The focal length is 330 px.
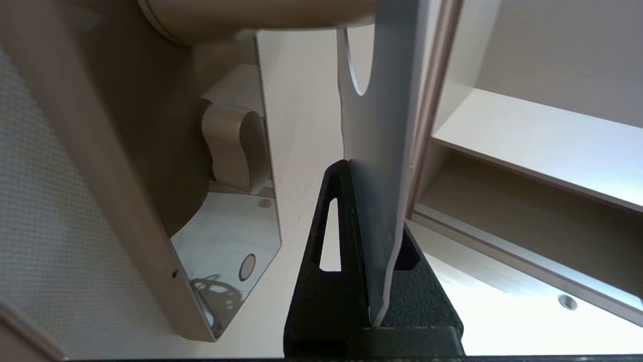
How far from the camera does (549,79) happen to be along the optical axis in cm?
118.5

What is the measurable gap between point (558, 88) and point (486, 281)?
75.1cm

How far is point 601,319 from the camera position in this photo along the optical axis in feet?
3.301

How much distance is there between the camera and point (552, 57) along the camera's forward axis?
1142 mm

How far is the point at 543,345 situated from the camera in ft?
3.095

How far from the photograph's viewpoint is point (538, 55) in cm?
116.4

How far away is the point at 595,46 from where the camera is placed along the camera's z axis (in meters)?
1.061

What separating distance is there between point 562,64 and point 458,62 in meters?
0.465

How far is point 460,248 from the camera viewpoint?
46.99 inches

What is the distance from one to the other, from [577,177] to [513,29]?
0.590 metres

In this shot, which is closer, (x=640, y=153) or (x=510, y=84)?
(x=640, y=153)

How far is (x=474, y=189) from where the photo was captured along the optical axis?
138.6 centimetres

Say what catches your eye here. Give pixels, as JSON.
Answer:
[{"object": "sign", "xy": [377, 151]}]

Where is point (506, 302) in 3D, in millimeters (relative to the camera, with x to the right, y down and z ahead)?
(596, 375, 1043)

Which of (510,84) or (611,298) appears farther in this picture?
(510,84)

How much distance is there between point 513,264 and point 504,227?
0.152 m

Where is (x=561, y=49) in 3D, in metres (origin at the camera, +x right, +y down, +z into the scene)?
(0.830, -0.472, 1.116)
